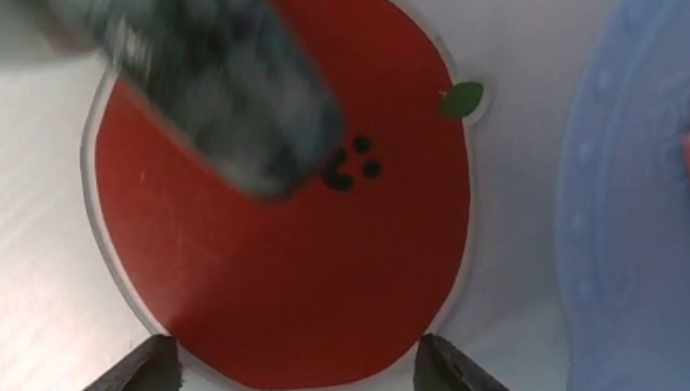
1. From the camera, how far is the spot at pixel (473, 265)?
14.9 centimeters
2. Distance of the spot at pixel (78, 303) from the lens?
14.7 centimeters
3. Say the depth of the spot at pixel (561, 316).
14.9 centimeters
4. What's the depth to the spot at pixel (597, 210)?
14.6 centimeters
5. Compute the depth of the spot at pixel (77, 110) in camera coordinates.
14.6 centimeters
